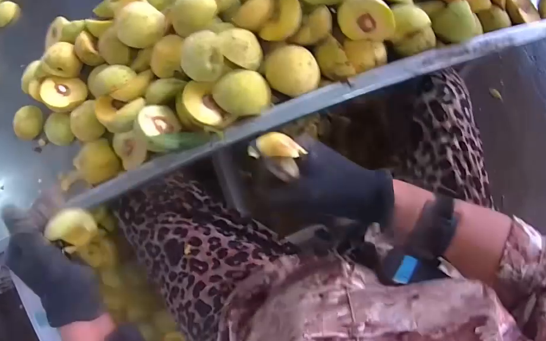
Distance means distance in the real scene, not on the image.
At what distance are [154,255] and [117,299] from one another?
363mm

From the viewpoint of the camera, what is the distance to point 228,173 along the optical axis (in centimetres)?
60.2

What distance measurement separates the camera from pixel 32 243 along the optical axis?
0.294 metres

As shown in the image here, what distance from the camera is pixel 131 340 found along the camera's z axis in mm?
311

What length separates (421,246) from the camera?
320 millimetres

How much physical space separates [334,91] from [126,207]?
12.98 inches

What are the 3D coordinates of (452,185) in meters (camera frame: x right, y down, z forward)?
(0.224, 0.009, 0.413)

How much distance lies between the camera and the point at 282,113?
1.361 feet

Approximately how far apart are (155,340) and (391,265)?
0.677 metres

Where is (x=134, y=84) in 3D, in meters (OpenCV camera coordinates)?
(-0.169, -0.114, 0.432)

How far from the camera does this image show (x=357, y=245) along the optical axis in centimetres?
51.2

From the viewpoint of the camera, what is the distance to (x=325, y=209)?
34.4 cm

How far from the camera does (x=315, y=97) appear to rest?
41.7cm

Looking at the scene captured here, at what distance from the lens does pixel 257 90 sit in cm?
40.6

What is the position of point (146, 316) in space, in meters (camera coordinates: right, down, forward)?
(-0.293, 0.345, 0.775)
